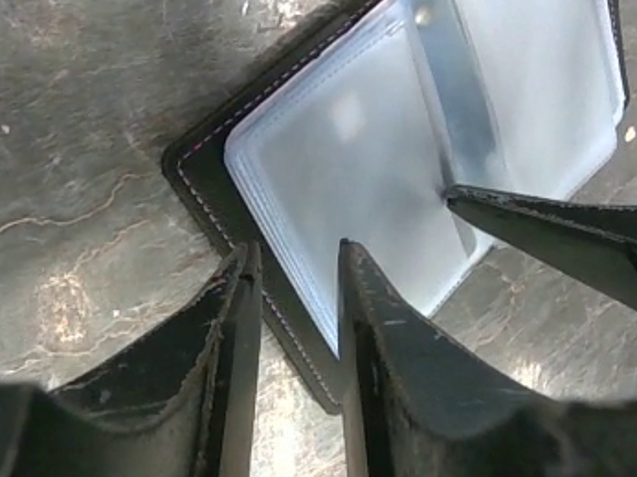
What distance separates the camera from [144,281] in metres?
0.166

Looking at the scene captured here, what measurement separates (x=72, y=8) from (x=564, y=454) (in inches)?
5.09

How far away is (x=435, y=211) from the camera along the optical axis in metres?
0.208

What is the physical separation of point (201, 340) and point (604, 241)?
4.44 inches

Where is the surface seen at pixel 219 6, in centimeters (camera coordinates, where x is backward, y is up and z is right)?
(-15.3, 5.1, -2.2)

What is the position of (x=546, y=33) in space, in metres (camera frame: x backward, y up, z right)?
(-0.210, 0.061, 0.068)

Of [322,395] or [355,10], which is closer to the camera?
[355,10]

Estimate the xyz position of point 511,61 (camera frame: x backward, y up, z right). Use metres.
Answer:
(-0.202, 0.051, 0.055)

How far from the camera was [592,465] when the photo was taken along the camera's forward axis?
3.3cm

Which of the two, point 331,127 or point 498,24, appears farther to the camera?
point 498,24

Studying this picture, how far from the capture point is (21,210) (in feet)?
0.469

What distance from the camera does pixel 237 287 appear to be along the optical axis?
0.120 metres

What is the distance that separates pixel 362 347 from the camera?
0.095 meters

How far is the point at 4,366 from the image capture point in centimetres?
15.3

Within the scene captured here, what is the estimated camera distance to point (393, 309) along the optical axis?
10.9 centimetres

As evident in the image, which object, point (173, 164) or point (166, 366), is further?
point (173, 164)

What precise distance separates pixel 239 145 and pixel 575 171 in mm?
134

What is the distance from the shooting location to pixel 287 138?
6.53 inches

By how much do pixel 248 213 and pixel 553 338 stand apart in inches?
6.72

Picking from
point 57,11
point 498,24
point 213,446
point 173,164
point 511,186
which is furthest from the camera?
point 511,186

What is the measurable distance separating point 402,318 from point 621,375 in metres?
0.275

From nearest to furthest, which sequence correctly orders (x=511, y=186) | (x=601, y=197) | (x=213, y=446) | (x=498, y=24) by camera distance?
(x=213, y=446) → (x=498, y=24) → (x=511, y=186) → (x=601, y=197)
